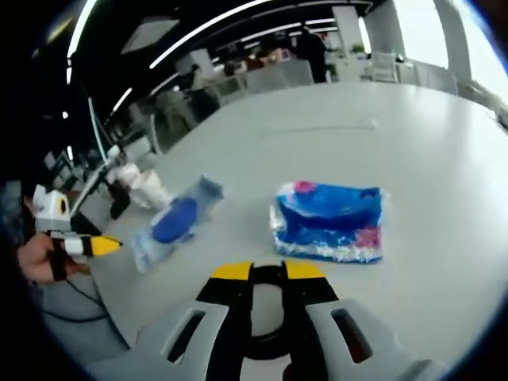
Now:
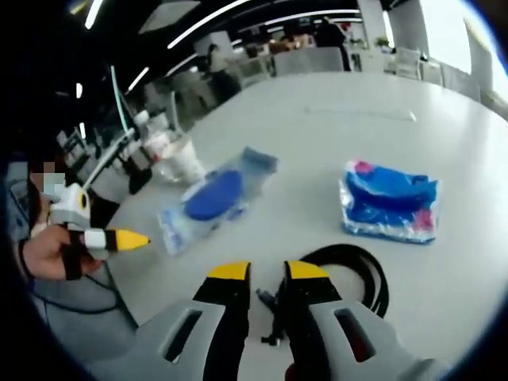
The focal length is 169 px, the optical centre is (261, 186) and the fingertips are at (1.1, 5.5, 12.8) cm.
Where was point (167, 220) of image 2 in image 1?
[137, 243]
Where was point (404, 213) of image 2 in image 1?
[345, 233]
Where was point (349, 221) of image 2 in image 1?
[282, 244]
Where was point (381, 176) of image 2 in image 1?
[321, 195]
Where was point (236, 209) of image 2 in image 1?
[188, 234]
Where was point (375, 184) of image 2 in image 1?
[310, 205]
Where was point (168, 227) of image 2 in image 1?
[138, 249]
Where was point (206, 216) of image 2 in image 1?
[167, 239]
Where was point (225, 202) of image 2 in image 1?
[182, 226]
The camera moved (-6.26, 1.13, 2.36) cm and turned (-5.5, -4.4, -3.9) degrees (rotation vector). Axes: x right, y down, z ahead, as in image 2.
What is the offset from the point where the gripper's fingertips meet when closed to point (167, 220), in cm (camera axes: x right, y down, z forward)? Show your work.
Same point in image 1: (137, 243)
Lens distortion: too large to triangulate
Depth ≈ 23.9 cm
Right of the camera ≈ -15.2 cm
Down from the camera ≈ 5.5 cm
From the fingertips = (right, down, depth) − fingertips = (-15.2, 5.5, 23.9) − (1.1, 5.5, 12.8) = (-16.3, 0.0, 11.1) cm
Between the fingers? no
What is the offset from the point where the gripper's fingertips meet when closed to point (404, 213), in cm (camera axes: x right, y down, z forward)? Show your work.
Same point in image 1: (345, 233)
Lens distortion: too large to triangulate
Depth ≈ 14.1 cm
Right of the camera ≈ 16.6 cm
Down from the camera ≈ 3.2 cm
From the fingertips = (right, down, depth) − fingertips = (16.6, 3.2, 14.1) − (1.1, 5.5, 12.8) = (15.5, -2.3, 1.3) cm
Between the fingers? no
